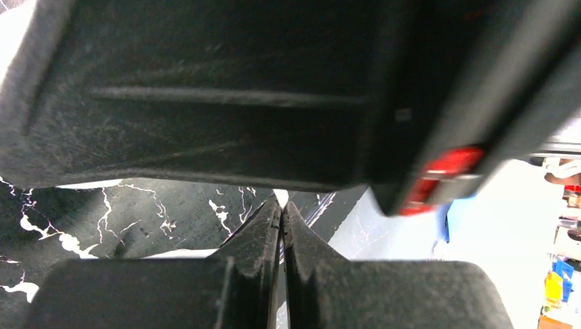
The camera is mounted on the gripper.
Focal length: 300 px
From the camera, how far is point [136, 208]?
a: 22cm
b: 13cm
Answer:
a
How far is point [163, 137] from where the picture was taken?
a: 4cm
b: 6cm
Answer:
b
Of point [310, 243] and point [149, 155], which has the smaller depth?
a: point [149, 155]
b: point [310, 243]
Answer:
a
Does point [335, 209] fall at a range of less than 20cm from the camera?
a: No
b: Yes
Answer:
a
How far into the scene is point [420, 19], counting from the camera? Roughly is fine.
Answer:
4cm
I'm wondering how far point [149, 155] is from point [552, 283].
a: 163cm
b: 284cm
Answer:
b
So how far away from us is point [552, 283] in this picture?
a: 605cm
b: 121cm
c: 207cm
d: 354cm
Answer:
c
